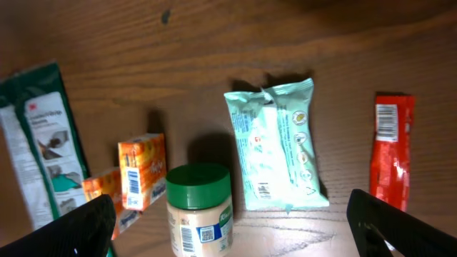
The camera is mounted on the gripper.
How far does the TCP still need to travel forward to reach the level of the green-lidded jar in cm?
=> Roughly 9.3 centimeters.
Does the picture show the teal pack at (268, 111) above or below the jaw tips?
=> The teal pack at (268, 111) appears above the jaw tips in the picture.
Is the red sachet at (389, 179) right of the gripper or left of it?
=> Right.
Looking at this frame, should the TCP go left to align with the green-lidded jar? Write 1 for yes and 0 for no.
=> 1
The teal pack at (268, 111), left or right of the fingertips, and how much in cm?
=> Approximately 3.8 centimeters right.
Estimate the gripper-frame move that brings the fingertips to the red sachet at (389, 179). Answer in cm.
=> Move 14.8 centimeters right, 5.9 centimeters down and 10.0 centimeters forward.
